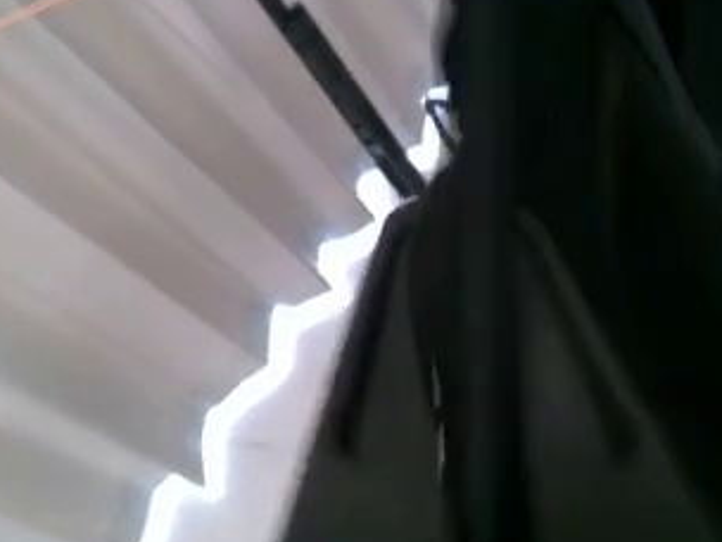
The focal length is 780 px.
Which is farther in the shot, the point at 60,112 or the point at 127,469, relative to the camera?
the point at 127,469

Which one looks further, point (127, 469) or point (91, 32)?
point (127, 469)

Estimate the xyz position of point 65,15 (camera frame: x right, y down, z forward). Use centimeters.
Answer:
(-42.4, -36.8, 110.7)

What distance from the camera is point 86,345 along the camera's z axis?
1.29m

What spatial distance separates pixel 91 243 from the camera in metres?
1.24

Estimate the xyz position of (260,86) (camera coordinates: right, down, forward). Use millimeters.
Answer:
(-179, -330, 1378)

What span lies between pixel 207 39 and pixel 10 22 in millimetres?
337

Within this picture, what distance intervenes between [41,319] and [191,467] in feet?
1.44

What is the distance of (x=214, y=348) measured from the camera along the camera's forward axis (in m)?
1.47

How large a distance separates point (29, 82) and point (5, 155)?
0.364 feet

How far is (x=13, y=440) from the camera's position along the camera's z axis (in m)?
1.25

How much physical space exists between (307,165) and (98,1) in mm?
503

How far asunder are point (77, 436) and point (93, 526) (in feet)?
0.62

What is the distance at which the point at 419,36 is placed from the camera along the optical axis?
161.0 centimetres

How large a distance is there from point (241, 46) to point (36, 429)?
721mm

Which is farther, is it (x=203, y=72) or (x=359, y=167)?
(x=359, y=167)

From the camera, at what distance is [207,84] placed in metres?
1.30

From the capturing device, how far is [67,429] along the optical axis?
1.31 m

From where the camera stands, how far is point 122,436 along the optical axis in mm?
1385

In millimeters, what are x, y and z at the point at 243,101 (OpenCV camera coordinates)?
(-206, -300, 1360)

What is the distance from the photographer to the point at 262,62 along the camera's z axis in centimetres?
136.9
